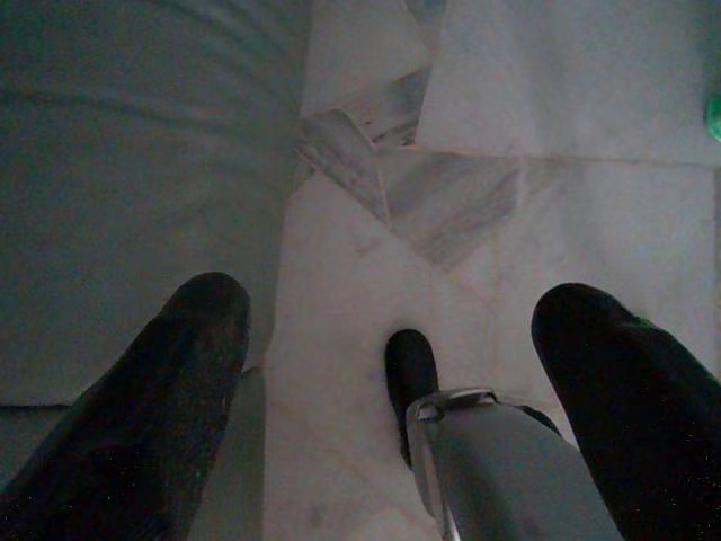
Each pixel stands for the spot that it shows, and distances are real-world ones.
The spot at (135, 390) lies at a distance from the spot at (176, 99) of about 0.244 m.
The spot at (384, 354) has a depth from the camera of 0.660 m.
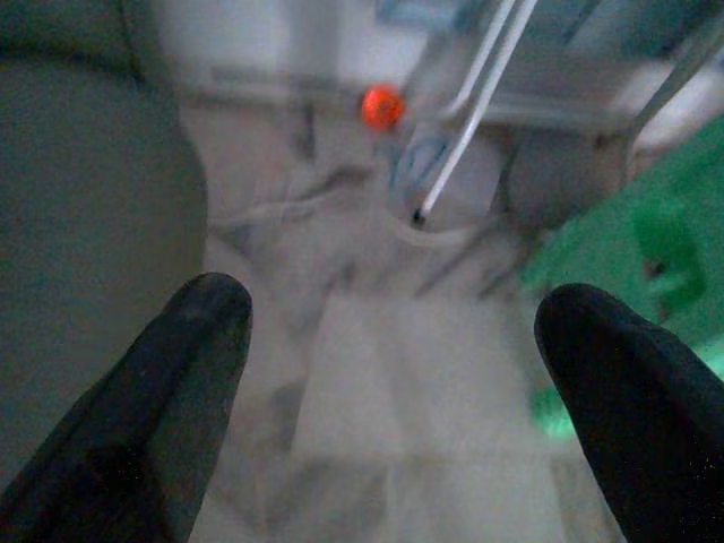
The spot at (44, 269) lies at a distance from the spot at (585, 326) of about 0.411 m.
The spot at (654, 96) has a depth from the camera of 0.882 m.
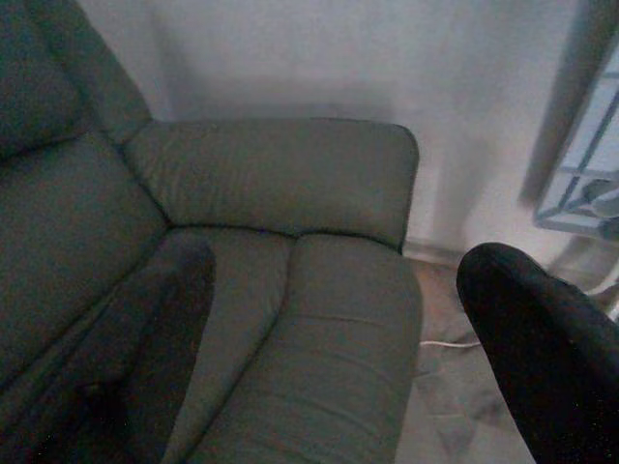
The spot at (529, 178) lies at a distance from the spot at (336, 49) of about 0.608 m.
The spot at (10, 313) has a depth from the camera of 0.584 m.
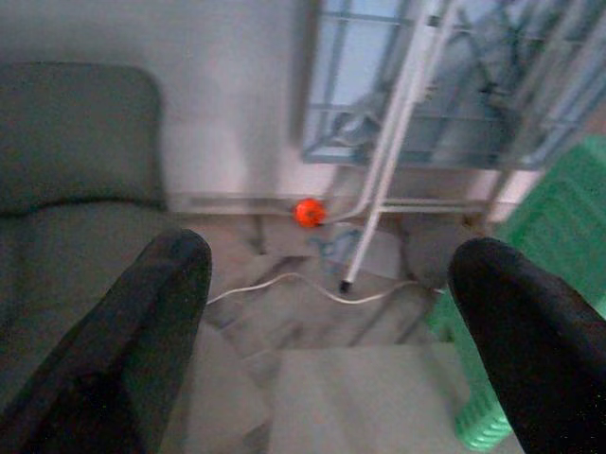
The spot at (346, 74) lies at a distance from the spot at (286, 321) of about 0.627 m.
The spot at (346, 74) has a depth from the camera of 0.891 m.
